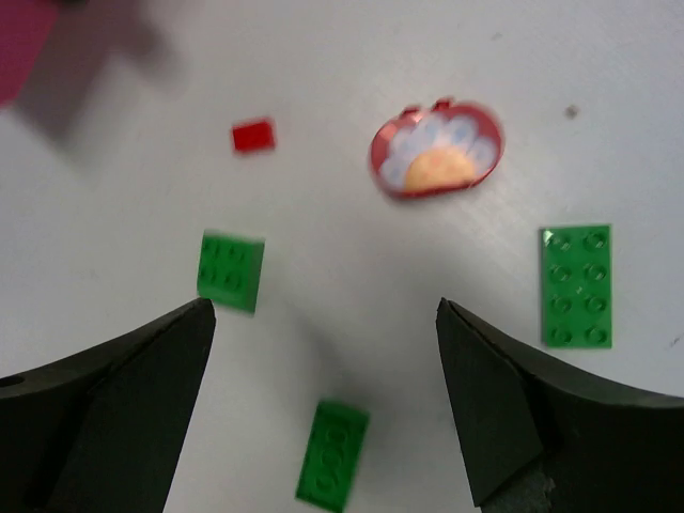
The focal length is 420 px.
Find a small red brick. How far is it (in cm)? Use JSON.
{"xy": [253, 136], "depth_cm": 24.4}
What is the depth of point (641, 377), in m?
0.216
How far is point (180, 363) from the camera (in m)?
0.120
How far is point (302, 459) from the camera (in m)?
0.263
